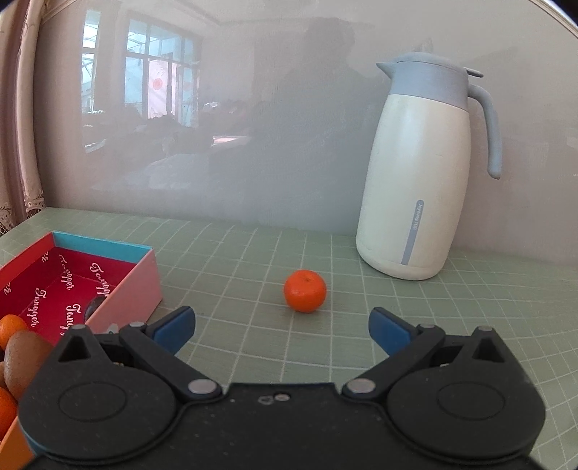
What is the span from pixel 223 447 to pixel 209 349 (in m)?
0.181

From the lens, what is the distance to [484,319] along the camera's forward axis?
0.234m

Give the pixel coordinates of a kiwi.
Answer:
(25, 358)

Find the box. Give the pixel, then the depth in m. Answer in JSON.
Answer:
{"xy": [134, 289], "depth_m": 0.197}

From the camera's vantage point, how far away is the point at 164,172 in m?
0.432

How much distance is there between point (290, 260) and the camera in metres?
0.333

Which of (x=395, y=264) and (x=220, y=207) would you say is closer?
(x=395, y=264)

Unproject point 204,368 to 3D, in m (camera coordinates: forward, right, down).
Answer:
(0.187, -0.061, 0.095)

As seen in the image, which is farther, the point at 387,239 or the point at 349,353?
the point at 387,239

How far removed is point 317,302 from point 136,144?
42.3 centimetres

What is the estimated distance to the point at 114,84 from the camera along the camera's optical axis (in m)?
0.368

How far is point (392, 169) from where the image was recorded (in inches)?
10.56

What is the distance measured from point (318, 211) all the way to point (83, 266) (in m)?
0.343

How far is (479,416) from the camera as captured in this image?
37 millimetres

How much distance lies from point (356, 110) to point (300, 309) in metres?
0.286

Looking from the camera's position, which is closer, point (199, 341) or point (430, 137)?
point (199, 341)

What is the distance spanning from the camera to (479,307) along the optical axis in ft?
0.827

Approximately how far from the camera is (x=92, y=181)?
463 mm

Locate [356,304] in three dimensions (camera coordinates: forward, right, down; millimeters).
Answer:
(265, 75, 61)

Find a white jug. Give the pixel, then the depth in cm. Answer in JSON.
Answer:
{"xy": [415, 181], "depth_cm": 25.4}
